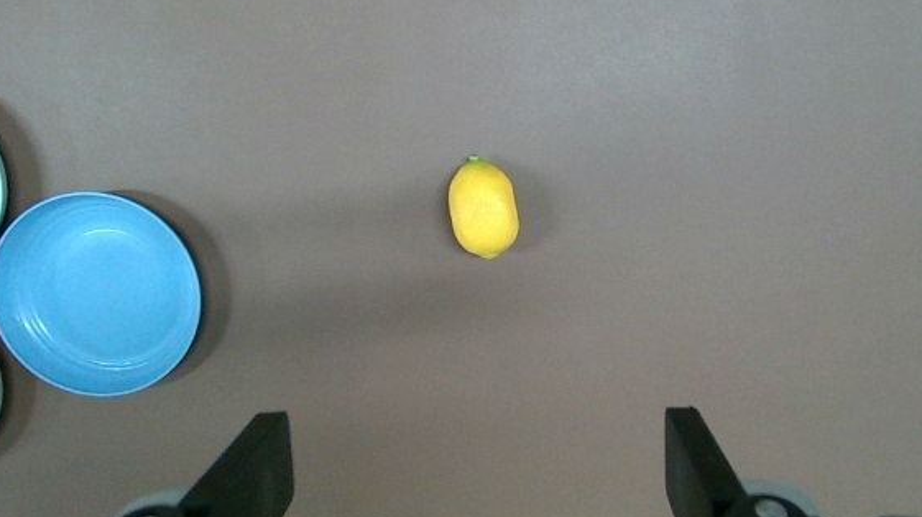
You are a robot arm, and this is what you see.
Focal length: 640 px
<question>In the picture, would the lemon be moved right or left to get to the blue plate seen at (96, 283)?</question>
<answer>left</answer>
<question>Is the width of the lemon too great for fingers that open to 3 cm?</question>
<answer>yes</answer>
